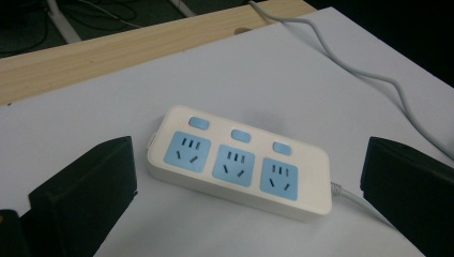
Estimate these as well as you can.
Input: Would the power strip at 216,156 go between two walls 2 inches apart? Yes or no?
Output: No
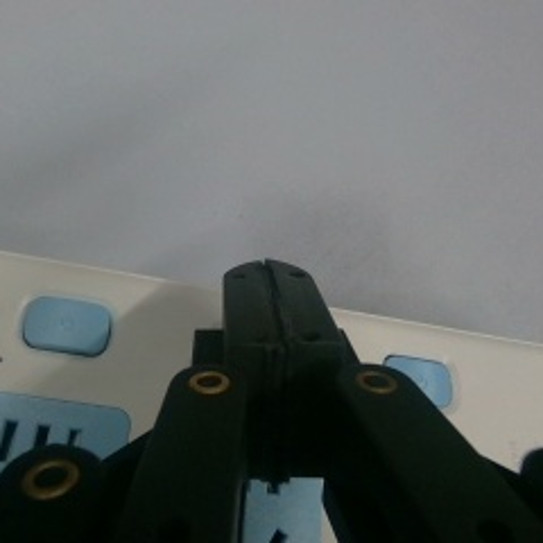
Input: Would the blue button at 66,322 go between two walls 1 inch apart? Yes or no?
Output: Yes
